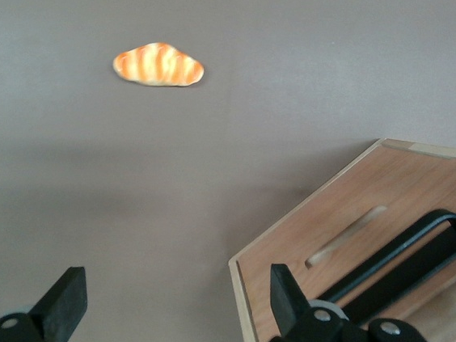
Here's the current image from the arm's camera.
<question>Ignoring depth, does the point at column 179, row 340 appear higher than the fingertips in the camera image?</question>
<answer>No.</answer>
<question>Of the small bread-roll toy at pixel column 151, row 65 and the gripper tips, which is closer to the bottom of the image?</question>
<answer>The gripper tips.</answer>
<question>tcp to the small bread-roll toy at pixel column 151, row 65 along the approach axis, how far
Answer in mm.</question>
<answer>About 336 mm.</answer>
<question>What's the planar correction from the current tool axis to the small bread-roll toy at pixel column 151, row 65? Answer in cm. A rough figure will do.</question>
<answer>Left: 6 cm; up: 13 cm.</answer>
